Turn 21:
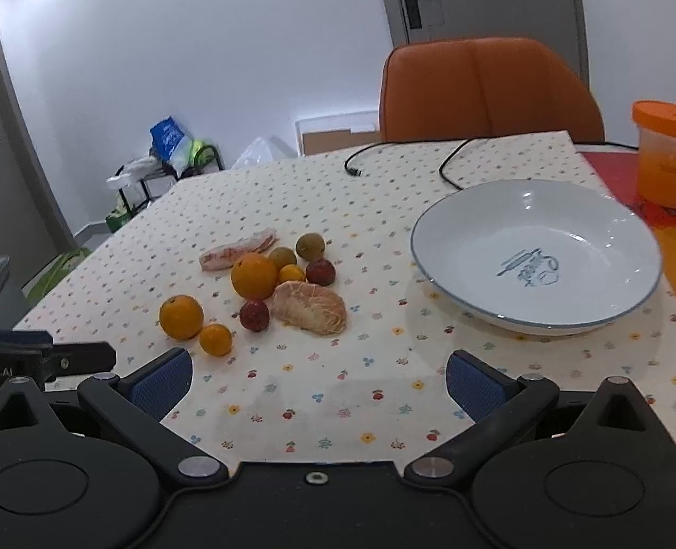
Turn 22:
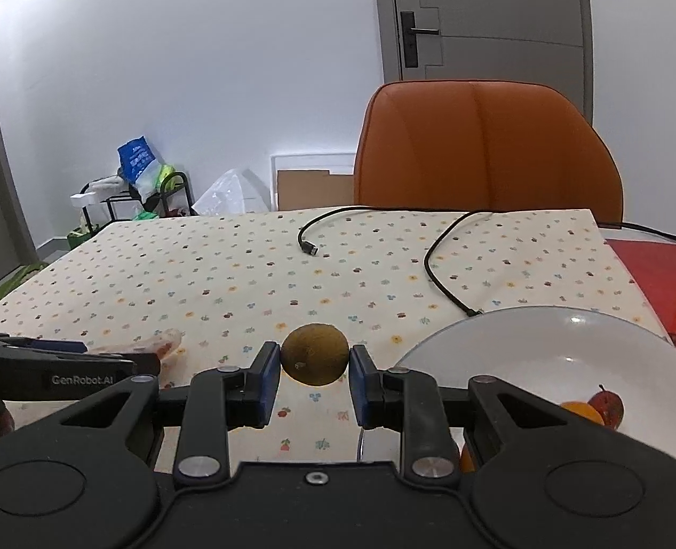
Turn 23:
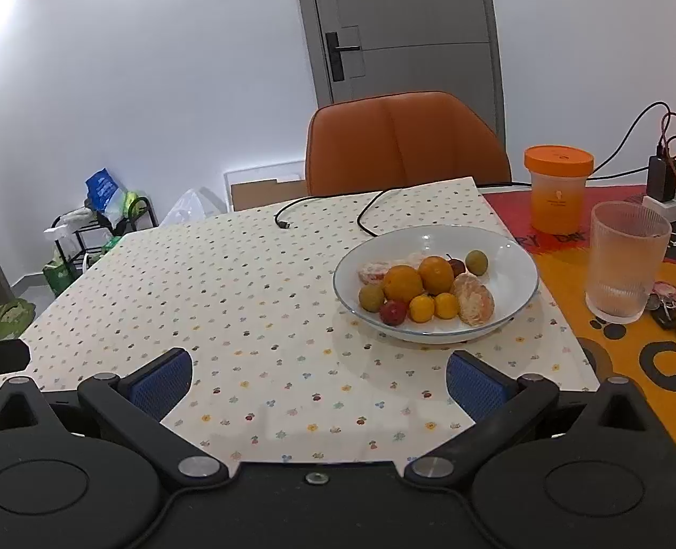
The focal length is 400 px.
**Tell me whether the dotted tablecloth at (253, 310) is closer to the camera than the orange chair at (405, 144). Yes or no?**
yes

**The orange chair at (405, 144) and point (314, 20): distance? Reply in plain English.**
Approximately 44.1 inches.

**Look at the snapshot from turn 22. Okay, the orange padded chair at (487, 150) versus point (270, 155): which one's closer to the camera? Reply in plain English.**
I'd say the orange padded chair at (487, 150).

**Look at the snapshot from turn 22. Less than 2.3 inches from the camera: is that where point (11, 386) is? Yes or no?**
no

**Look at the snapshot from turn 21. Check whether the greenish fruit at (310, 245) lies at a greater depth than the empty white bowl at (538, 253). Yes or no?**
yes

